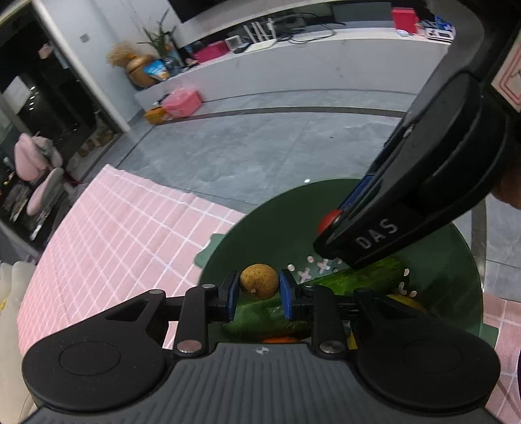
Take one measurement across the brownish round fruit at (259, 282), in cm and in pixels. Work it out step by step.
Physical size ≈ 2.3 cm
Edge pixels: (257, 264), (261, 300)
Size in the image = √((261 − 257)² + (300 − 264)²) = 36 px
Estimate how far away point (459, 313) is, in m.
0.107
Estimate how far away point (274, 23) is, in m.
1.225
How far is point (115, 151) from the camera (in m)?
2.265
